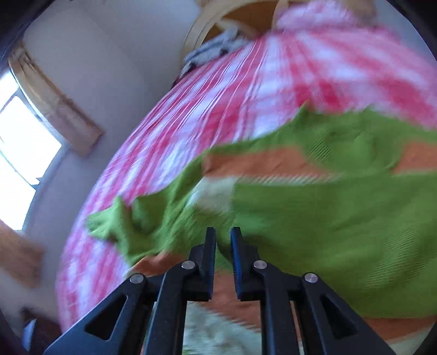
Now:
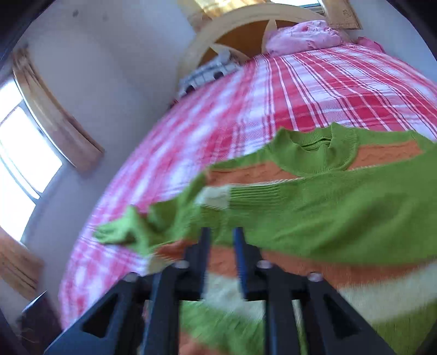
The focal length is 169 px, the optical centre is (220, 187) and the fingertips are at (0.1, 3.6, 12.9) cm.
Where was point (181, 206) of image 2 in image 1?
[171, 202]
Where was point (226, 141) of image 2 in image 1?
[231, 117]
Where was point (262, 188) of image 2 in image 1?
[280, 187]
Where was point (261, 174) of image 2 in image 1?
[279, 164]
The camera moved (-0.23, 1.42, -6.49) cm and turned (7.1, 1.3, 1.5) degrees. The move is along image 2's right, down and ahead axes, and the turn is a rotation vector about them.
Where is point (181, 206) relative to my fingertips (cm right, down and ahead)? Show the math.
Same point in image 1: (171, 202)
Lens distortion: small
With the camera's turn undone = (171, 202) rotated by (-7.1, -1.3, -1.5) degrees = (167, 225)
Shift in y = 225 − 206 = 19 px
Pixels from centre = 225 − 187 = 38 px
Depth = (focal length × move down − pixels from centre × move ahead) ÷ shift = (169 × 1.42 − 38 × (-6.49)) ÷ 19 = (239.98 − (-246.62)) ÷ 19 = 486.6 ÷ 19 = 25.6 cm
Right of the camera ≈ -6.0 cm
Down from the camera ≈ 3.0 cm
From the fingertips = (right, down, depth) − fingertips = (-6.0, 3.0, 25.6) − (0.1, 3.6, 12.9) = (-6.1, -0.6, 12.7) cm
Between the fingers? no
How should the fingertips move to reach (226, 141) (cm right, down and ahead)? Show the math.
Same point in image 1: (231, 117)
Lens distortion: small
With the camera's turn undone = (231, 117) rotated by (-7.1, -1.3, -1.5) degrees = (225, 140)
Shift in x = 225 − 226 = -1 px, too small to triangulate
Depth by eye ≈ 35.0 cm
Right of the camera ≈ 1.3 cm
Down from the camera ≈ -9.9 cm
From the fingertips = (right, down, depth) − fingertips = (1.3, -9.9, 35.0) − (0.1, 3.6, 12.9) = (1.2, -13.5, 22.1) cm
Between the fingers? no
